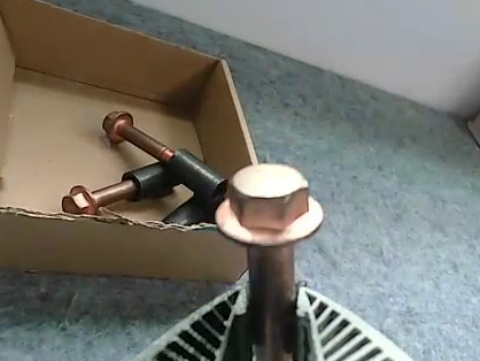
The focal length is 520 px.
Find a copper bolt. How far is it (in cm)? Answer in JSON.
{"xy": [118, 123], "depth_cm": 31.7}
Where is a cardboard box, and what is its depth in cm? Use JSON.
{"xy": [44, 70], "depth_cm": 32.8}
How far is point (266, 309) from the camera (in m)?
0.109
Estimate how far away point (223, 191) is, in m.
0.307
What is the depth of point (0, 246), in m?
0.226
